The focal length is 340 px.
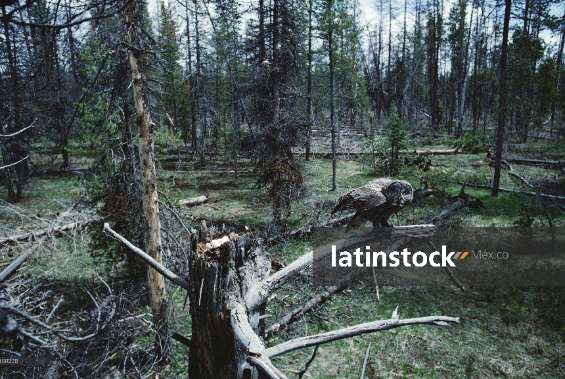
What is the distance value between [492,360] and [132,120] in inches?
302

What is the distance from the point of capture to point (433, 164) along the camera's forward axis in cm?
2163

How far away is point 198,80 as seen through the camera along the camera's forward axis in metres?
21.1

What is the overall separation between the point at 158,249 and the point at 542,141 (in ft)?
116

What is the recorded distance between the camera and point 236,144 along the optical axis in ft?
67.4

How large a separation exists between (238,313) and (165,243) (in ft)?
17.2

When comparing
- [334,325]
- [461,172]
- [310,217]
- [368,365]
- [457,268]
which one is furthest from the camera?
[461,172]

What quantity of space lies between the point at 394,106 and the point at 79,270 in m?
17.2

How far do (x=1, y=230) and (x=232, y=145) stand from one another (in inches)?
522

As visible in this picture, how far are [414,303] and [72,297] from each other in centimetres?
791

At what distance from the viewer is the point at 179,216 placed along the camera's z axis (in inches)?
243

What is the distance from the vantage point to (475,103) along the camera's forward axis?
133 ft

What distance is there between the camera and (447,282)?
8.55 meters

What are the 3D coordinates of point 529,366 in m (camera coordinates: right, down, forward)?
(3.99, 2.85, 5.54)

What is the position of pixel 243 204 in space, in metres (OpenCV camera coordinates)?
(-1.81, 0.68, 15.82)

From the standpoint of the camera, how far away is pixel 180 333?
6750mm

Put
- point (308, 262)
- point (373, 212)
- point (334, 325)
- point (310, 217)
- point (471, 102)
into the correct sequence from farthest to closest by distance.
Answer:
1. point (471, 102)
2. point (310, 217)
3. point (334, 325)
4. point (373, 212)
5. point (308, 262)

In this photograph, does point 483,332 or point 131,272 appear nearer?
point 483,332

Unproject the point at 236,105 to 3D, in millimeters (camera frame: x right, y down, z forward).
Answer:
(-2872, -5201, 21196)

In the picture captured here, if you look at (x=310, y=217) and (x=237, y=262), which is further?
(x=310, y=217)

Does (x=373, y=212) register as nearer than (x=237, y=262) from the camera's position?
No

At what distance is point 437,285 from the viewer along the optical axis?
8.39m

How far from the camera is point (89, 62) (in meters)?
5.19
